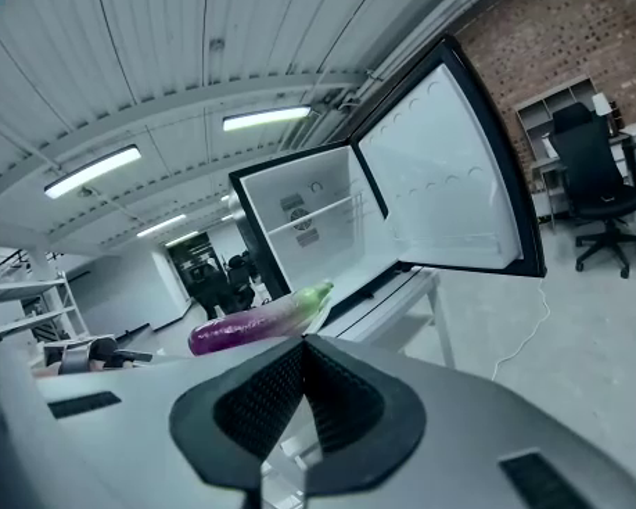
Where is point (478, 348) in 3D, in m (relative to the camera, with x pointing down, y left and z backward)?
(0.579, -0.966, -1.056)

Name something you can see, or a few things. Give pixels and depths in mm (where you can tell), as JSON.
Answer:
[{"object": "eggplant", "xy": [255, 322], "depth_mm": 189}, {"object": "open fridge", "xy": [311, 214]}, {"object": "office chair", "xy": [604, 179]}]

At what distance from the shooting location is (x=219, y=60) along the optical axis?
1.426 metres

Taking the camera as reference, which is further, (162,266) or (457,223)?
(162,266)

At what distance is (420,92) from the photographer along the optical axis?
0.328 metres

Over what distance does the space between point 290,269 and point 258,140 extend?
3709 millimetres

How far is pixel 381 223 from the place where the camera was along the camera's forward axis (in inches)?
26.53

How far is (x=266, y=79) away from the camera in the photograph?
1.985 meters

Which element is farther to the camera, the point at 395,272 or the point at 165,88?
the point at 165,88

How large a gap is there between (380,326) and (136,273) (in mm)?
5540

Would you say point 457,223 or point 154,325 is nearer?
point 457,223

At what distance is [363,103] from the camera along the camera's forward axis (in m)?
2.990

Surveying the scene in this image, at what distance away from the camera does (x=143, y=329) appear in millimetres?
3999

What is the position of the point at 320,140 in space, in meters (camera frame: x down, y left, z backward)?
(-2.473, -0.083, -4.182)

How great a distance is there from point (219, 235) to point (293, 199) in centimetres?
421.5

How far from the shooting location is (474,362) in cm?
99.0

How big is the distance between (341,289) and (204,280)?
2.146 meters

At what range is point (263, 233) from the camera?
508 millimetres
